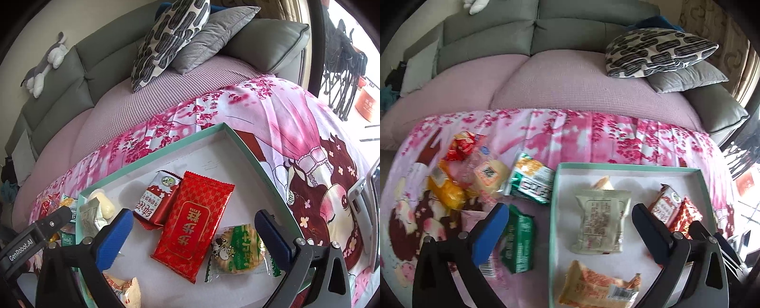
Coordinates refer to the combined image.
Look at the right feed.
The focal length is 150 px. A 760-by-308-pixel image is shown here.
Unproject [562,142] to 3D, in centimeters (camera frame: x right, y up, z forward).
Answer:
(-1.1, 3.6, 25.6)

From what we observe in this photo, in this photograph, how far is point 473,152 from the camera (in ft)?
0.599

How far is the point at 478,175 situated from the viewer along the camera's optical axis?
169 mm

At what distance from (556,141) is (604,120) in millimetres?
121

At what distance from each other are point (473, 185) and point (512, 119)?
170mm

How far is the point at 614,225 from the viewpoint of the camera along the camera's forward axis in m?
0.149

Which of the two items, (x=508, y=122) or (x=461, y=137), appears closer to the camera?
(x=461, y=137)

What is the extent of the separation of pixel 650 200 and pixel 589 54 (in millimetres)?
666

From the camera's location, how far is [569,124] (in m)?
0.285

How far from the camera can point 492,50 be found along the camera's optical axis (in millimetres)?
571

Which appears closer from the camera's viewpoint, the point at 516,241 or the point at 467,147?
the point at 516,241

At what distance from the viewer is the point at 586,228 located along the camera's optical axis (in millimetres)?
156

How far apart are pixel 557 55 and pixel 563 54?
0.044 m

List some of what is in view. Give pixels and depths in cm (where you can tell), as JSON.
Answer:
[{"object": "orange-white packet", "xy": [594, 288]}, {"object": "grey cushion", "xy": [686, 78]}, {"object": "pale grey-green packet", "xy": [602, 223], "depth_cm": 15.2}, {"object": "shallow mint-green box", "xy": [627, 166], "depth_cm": 20.8}, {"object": "green packet", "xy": [519, 239], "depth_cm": 13.5}, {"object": "patterned cushion", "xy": [658, 52], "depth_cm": 28.4}]

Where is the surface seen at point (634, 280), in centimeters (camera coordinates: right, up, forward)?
(7.9, -14.3, 12.1)

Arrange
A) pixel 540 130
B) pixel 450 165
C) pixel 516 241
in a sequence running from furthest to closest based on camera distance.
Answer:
pixel 540 130 → pixel 450 165 → pixel 516 241

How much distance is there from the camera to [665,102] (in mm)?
362

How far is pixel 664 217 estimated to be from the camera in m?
0.165
